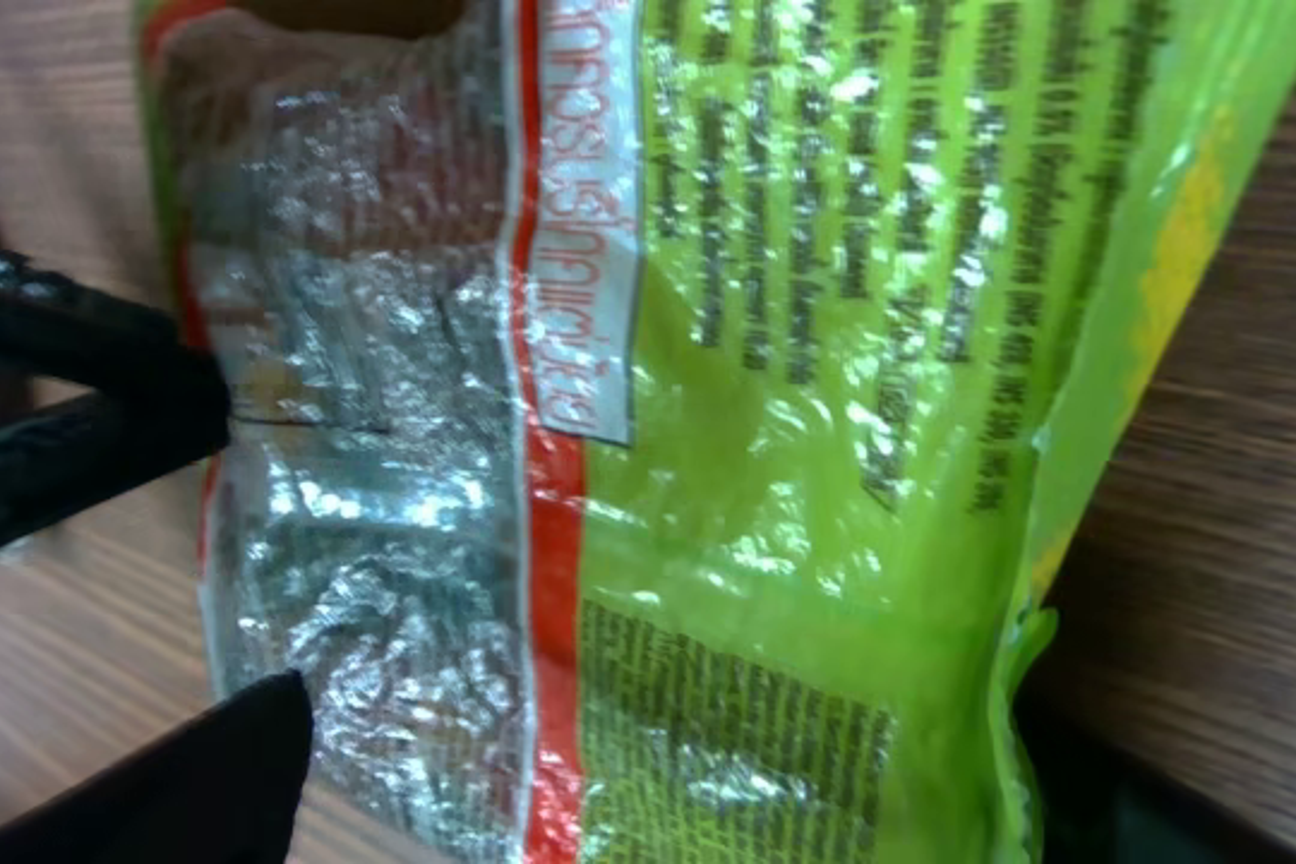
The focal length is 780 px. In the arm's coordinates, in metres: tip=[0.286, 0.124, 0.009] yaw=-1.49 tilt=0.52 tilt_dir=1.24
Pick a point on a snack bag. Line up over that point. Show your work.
Snack bag: at (687, 286)
Going straight down, the gripper lands at: (656, 696)
Offset right in the picture ≈ 0.002 m
Offset up in the picture ≈ 0.051 m
Picture right, in the arm's axes = (cos(yaw), sin(yaw)) = (cos(-1.49), sin(-1.49)) = (0.081, -0.997)
Picture up, in the arm's axes = (-sin(yaw), cos(yaw)) = (0.997, 0.081)
Move = offset right · picture right + offset up · picture up = 0.002 · (0.081, -0.997) + 0.051 · (0.997, 0.081) = (0.051, 0.002) m
Target = tip + move = (0.286, 0.124) + (0.051, 0.002) = (0.337, 0.126) m
Distance to move = √(0.051² + 0.002²) = 0.051 m
Lined up before the move (within 0.02 m)? 0.051 ≥ 0.02, so no
